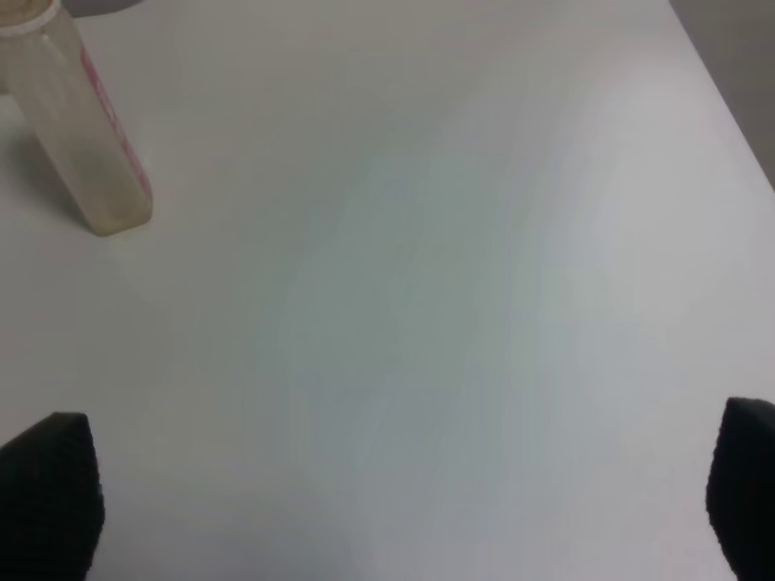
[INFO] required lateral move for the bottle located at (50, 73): Left.
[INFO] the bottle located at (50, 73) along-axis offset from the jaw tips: 0.265 m.
